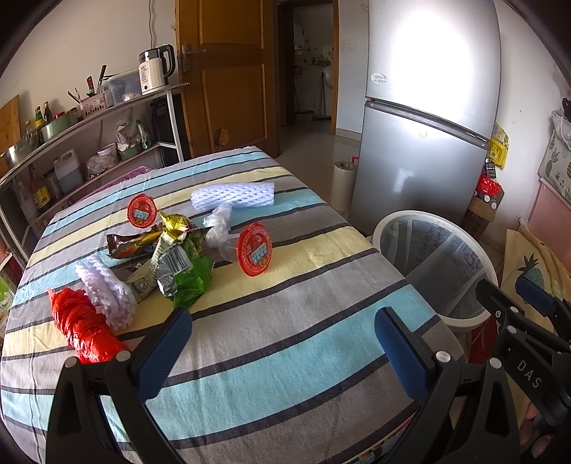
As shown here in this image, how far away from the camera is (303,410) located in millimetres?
115

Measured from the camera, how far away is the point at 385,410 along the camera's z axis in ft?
0.35

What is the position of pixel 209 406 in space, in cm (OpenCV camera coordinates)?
(-5.1, 11.1, 11.6)

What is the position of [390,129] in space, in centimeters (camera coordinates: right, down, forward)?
(37.9, -40.6, 62.1)

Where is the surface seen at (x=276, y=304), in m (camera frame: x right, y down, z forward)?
(-0.005, 0.050, 0.180)

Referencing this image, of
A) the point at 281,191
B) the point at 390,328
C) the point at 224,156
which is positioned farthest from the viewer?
the point at 224,156

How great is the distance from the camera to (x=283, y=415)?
113 mm

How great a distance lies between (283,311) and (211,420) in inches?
4.11

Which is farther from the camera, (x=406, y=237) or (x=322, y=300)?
(x=406, y=237)

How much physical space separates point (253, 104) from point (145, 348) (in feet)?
5.27

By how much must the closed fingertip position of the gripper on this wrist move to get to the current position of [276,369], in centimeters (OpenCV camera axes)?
(-0.4, 5.4, 0.8)

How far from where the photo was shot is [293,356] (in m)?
0.15

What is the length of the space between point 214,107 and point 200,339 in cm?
135.0

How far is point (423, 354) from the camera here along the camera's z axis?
6.4cm

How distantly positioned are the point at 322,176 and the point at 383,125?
85.4cm

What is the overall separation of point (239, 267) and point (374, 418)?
0.18 metres

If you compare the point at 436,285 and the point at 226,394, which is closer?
the point at 226,394

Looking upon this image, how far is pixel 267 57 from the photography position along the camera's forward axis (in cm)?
113.2

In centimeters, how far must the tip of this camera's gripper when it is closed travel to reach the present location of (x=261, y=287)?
6.7

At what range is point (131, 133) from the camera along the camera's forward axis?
3.000 feet

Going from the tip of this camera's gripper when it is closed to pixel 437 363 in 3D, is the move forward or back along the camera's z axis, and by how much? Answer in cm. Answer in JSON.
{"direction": "back", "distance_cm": 7.3}

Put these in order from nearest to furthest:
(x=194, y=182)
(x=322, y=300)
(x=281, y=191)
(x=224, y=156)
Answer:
(x=322, y=300)
(x=281, y=191)
(x=194, y=182)
(x=224, y=156)

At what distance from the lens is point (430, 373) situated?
0.179 feet

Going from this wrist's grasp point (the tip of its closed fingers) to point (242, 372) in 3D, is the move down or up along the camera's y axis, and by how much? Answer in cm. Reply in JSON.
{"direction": "down", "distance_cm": 5.7}

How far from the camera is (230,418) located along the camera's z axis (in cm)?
11.1

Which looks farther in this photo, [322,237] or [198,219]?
[198,219]

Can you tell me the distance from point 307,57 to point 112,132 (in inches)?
120.93
